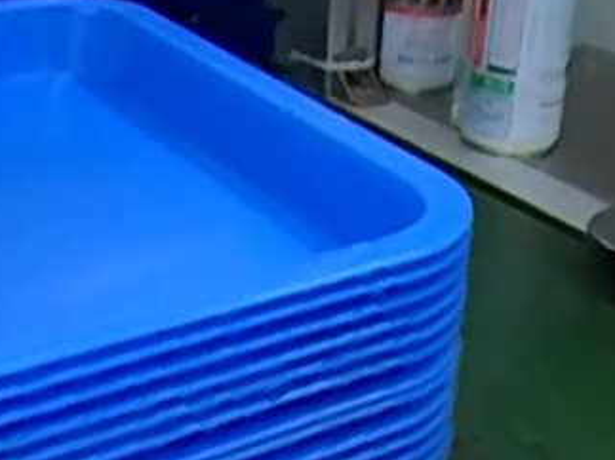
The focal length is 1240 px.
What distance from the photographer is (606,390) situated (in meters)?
0.54

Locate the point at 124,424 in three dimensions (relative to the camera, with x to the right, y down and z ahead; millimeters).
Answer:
(-47, 50, 319)

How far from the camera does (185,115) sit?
26.02 inches

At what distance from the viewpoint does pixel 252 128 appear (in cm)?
71.5

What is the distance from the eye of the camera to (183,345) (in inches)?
12.59

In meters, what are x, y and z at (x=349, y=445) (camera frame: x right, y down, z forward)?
(0.012, 0.064, 0.366)

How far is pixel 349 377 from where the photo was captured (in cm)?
35.7

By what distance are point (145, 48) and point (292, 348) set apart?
11.28 inches

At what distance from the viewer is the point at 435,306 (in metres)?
0.37

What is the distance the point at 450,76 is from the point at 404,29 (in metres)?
0.05

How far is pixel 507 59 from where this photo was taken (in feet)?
2.40

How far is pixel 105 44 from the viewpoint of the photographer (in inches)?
22.24

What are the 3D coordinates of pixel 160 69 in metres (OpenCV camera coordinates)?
(-0.071, -0.077, 0.610)

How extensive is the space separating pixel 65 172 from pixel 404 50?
0.29m

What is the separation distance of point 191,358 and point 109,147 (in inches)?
13.15

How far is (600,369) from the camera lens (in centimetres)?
55.4

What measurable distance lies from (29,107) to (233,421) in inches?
10.65
